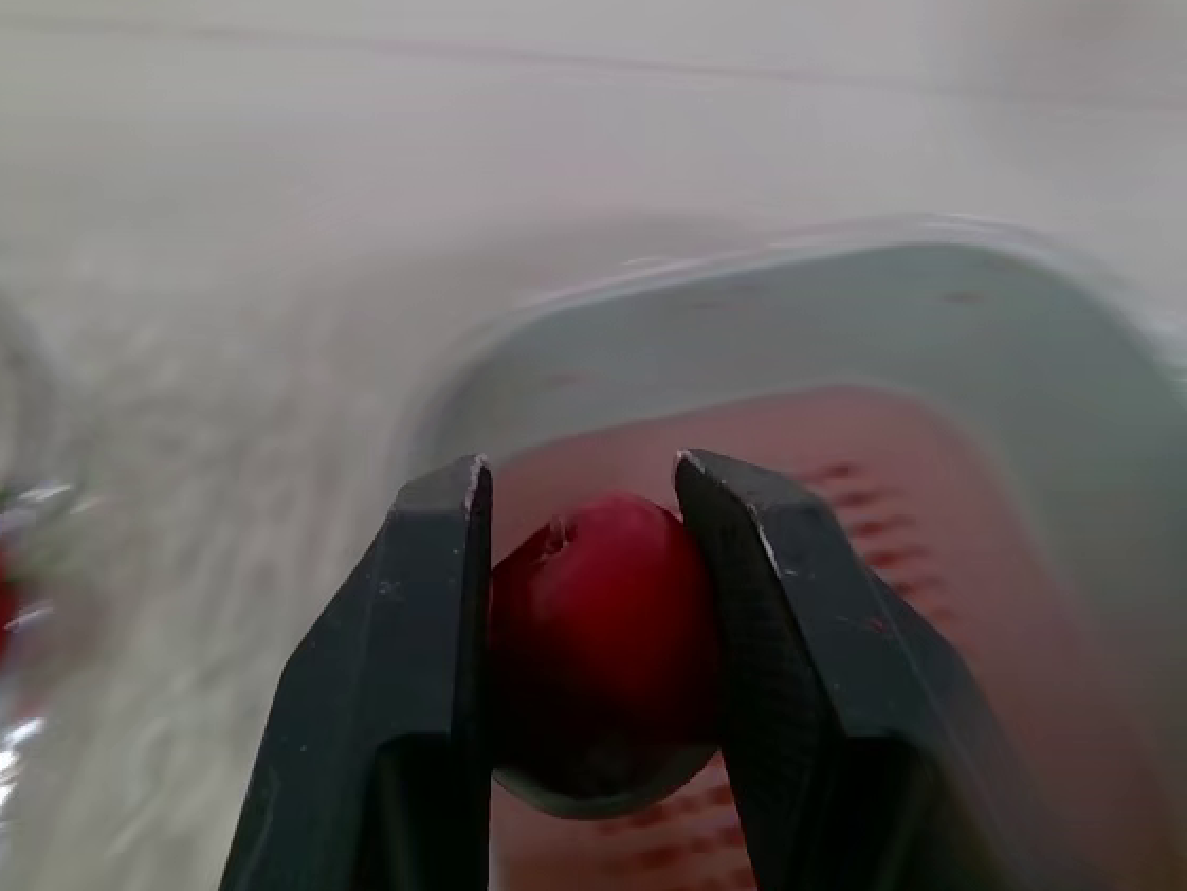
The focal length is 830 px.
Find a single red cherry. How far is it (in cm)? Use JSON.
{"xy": [599, 635], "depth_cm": 7.7}
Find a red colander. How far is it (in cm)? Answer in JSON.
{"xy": [902, 519], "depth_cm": 20.1}
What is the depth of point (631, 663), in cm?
7.7
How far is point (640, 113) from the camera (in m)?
0.286
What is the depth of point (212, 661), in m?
0.195
